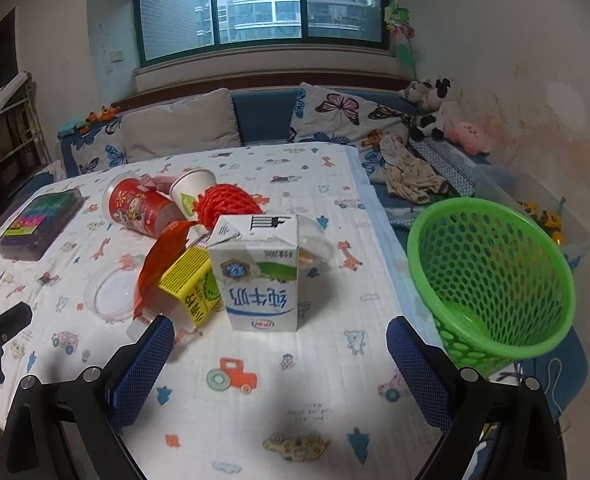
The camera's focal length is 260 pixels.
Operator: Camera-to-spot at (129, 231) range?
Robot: 0.370 meters.
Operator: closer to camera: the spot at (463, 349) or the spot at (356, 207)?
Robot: The spot at (463, 349).
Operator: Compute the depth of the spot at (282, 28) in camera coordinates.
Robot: 1.568 meters.
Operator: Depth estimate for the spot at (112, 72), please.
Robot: 1.220 meters.
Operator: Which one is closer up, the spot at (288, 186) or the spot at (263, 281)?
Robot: The spot at (263, 281).
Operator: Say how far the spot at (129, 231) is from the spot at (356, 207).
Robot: 0.368 meters.
